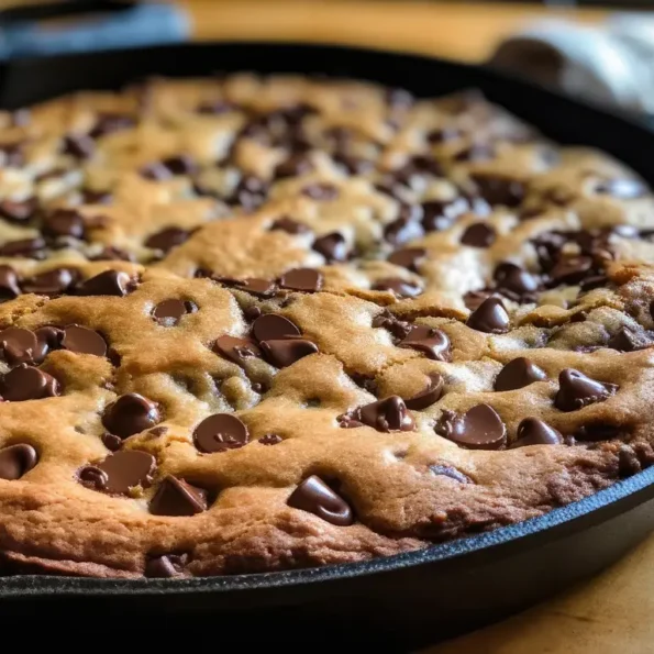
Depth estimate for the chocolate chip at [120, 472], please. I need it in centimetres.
Depth: 25.4 centimetres.
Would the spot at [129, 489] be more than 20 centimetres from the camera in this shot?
Yep.
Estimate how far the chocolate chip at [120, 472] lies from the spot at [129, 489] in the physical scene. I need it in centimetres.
0.4 centimetres or so.
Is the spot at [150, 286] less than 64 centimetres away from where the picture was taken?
Yep.
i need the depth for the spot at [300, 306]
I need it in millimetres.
298 millimetres.
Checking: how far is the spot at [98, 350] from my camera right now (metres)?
Somewhere near 0.286 metres.
